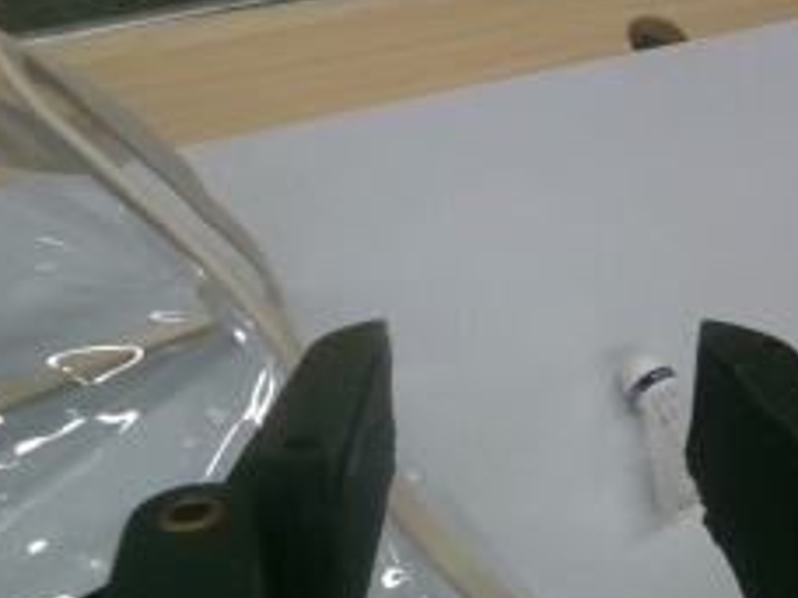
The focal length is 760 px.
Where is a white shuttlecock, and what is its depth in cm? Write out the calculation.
Position in the image: (645, 379)
Edges: (640, 354), (693, 517)
Size in pixels = √((693 − 640)² + (517 − 354)²) = 171 px
Physical size ≈ 8.4 cm
Depth = focal length × physical size ÷ size in pixels = 760 × 8.4 ÷ 171 = 37.3 cm
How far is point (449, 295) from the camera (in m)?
0.385
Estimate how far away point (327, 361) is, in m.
0.095
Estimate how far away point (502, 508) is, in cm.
34.6
